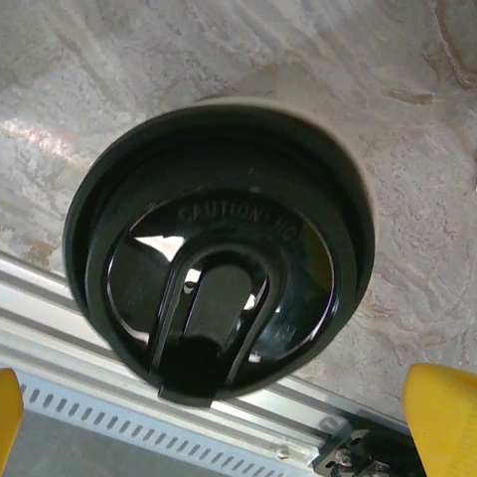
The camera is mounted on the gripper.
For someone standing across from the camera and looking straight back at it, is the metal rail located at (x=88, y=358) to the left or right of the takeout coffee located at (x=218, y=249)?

right

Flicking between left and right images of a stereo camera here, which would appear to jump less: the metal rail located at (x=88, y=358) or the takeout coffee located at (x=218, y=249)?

the metal rail

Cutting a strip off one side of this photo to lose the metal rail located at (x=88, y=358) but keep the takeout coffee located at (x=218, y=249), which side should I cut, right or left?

left

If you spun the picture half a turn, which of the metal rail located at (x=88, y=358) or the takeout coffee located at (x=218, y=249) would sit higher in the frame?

the metal rail

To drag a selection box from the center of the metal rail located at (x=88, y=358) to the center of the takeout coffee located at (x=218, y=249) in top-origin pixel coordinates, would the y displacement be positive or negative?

negative

